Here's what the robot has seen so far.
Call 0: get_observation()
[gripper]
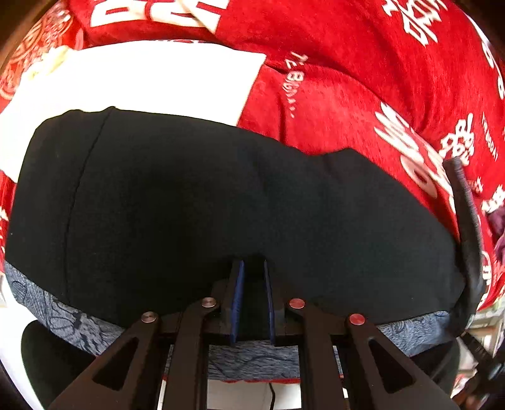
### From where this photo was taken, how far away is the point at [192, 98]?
approx. 18.5 cm

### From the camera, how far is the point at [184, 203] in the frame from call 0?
approx. 11.4 cm

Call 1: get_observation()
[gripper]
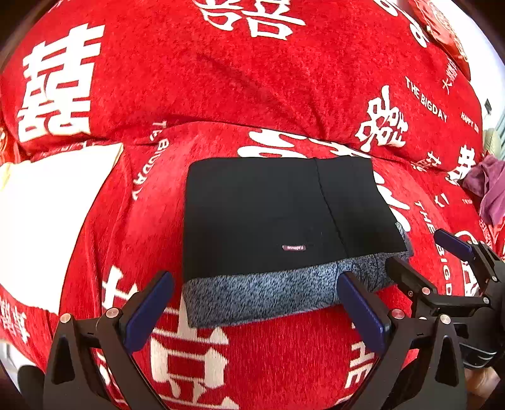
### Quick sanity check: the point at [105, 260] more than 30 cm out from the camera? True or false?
false

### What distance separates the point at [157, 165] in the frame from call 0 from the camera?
approx. 11.4 cm

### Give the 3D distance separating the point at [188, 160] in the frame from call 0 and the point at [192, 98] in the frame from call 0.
approx. 11.9 cm

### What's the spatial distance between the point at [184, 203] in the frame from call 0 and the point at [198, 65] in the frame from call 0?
approx. 23.2 cm

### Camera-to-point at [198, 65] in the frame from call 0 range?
approx. 21.1 cm

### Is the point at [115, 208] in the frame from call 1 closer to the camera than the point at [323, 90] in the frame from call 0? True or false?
true

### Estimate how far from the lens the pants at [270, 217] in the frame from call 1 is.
approx. 19.3 cm

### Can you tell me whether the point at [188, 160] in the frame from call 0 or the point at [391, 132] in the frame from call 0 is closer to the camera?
the point at [188, 160] in the frame from call 0

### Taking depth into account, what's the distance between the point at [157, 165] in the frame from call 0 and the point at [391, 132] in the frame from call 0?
approx. 40.2 cm

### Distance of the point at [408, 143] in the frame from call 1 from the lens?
approx. 42.4 cm

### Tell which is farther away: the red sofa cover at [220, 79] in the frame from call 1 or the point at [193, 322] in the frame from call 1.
the red sofa cover at [220, 79] in the frame from call 1

